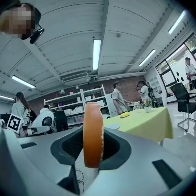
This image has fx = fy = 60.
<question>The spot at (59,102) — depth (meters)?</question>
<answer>2.7</answer>
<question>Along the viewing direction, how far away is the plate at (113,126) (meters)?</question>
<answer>0.5</answer>
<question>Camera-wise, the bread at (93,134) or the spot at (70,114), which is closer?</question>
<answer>bread at (93,134)</answer>
